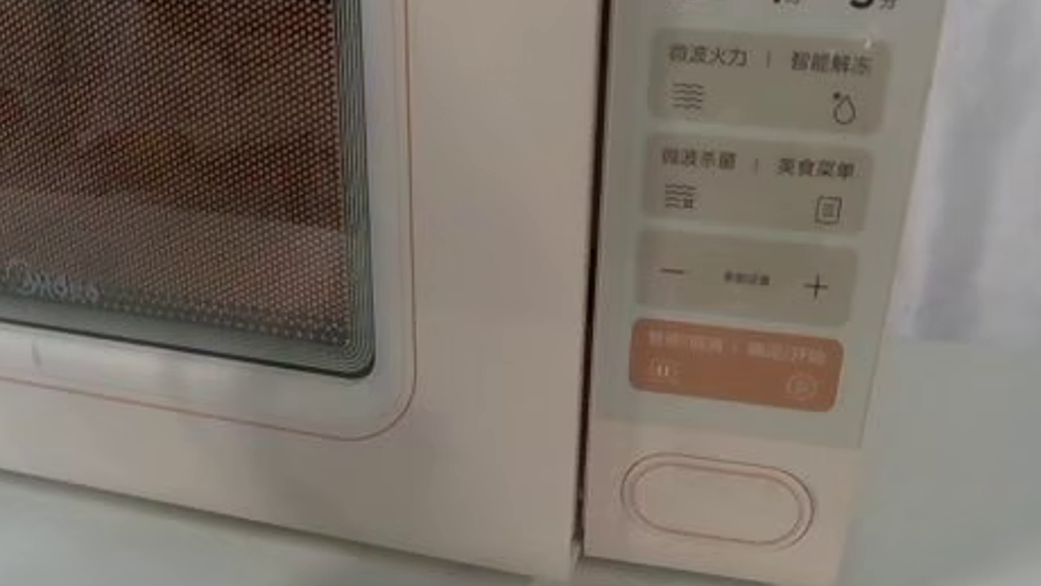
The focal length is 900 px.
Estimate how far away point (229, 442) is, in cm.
30.1
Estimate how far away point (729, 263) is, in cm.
23.8
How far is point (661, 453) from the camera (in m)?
0.265
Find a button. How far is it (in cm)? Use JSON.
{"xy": [713, 274], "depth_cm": 24.1}
